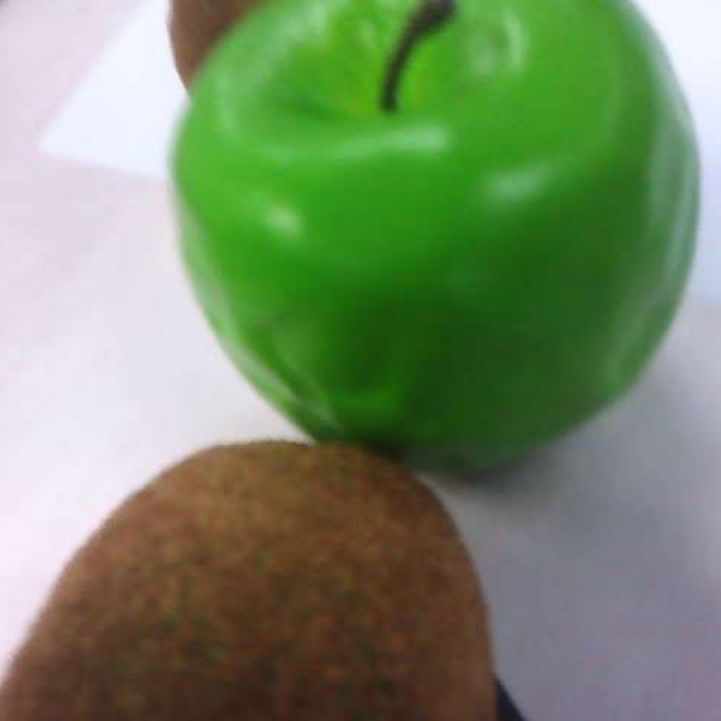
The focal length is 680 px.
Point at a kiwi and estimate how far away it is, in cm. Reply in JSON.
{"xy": [254, 595], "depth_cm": 6.8}
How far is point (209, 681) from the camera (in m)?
0.063
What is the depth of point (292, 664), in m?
0.064
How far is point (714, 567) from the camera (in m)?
0.116
